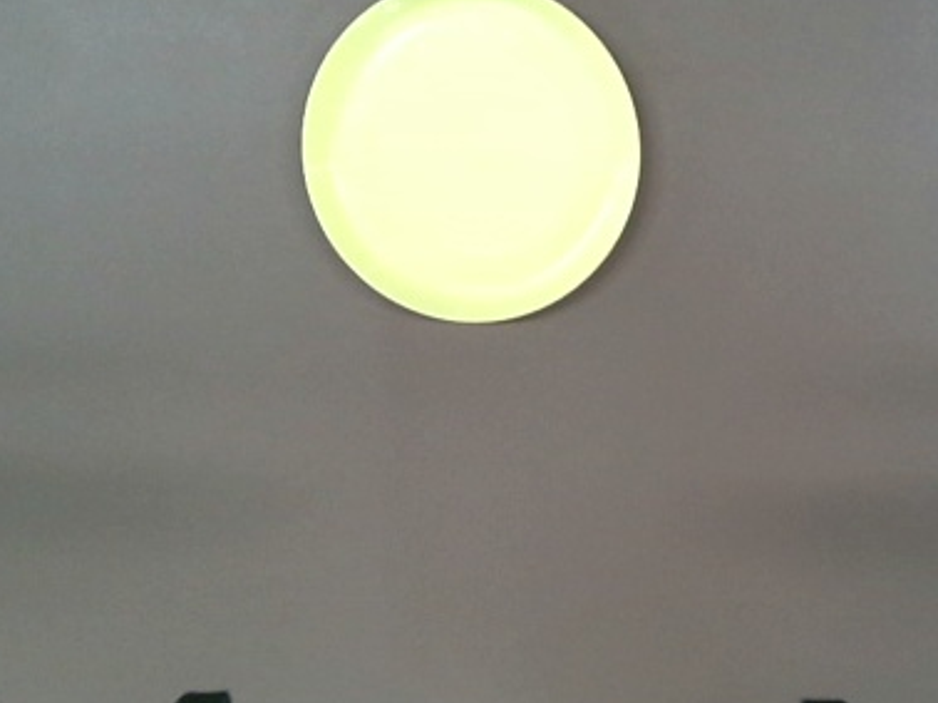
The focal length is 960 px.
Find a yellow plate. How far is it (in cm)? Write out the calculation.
Location: (470, 122)
Edge pixels: (349, 27), (591, 270)
Span in the image = √((591 - 349)² + (270 - 27)²) = 343 px
Physical span ≈ 18.5 cm
Depth = focal length × physical span / span in the image = 960 × 18.5 / 343 = 51.8 cm
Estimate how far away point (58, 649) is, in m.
0.616
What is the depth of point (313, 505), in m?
0.591
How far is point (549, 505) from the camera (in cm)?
58.9
